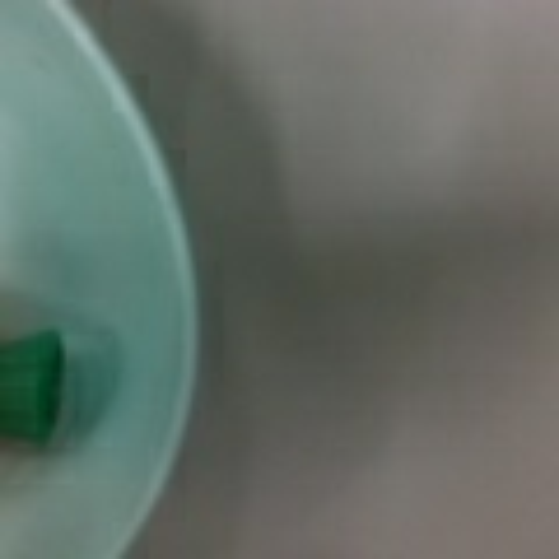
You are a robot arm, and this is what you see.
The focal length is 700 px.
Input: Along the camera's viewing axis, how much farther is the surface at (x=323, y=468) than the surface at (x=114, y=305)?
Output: approximately 0.9 inches
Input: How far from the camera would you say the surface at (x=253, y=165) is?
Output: approximately 5.7 inches
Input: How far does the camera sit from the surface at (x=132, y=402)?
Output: approximately 5.1 inches
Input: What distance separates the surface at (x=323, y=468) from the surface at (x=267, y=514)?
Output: approximately 0.7 inches
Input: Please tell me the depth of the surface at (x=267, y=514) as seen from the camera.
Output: approximately 6.4 inches
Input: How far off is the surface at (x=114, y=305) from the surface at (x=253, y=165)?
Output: approximately 1.5 inches
